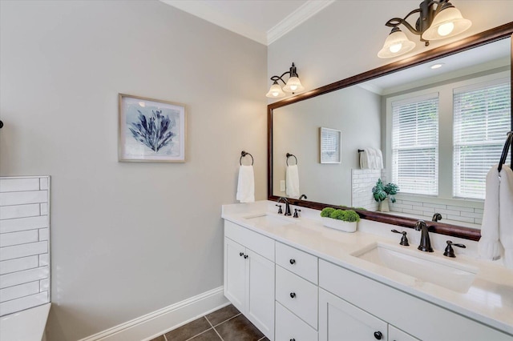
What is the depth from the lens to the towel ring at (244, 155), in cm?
223.7
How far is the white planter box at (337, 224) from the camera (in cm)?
163.1
